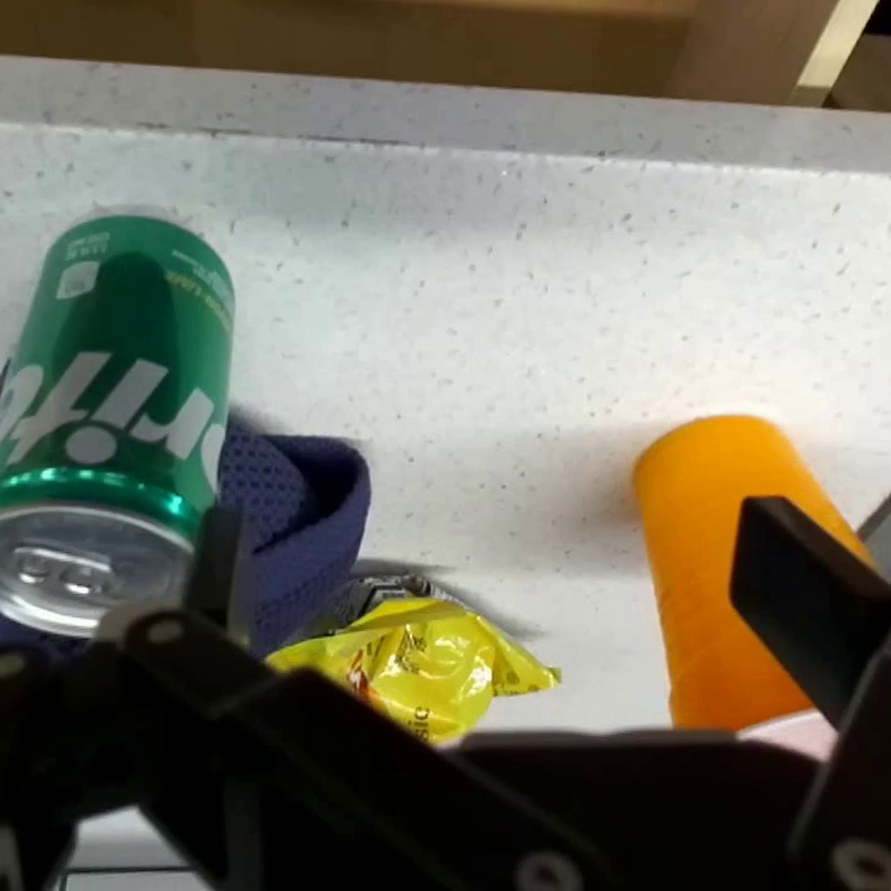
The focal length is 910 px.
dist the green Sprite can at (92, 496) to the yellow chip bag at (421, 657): 10.3 inches.
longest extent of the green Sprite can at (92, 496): 4.4 inches.
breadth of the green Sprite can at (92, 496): 2.1 inches.
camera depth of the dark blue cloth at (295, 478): 12.4 inches.
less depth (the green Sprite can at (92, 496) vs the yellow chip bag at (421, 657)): The green Sprite can.
